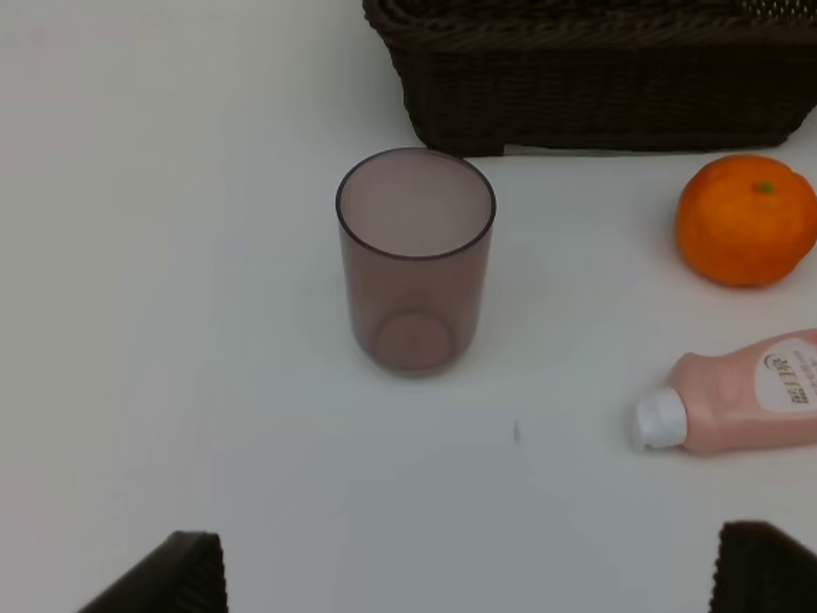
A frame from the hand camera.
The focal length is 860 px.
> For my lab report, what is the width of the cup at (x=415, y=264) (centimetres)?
around 7cm
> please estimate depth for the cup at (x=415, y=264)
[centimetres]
around 36cm
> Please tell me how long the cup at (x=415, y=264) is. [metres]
around 0.11m
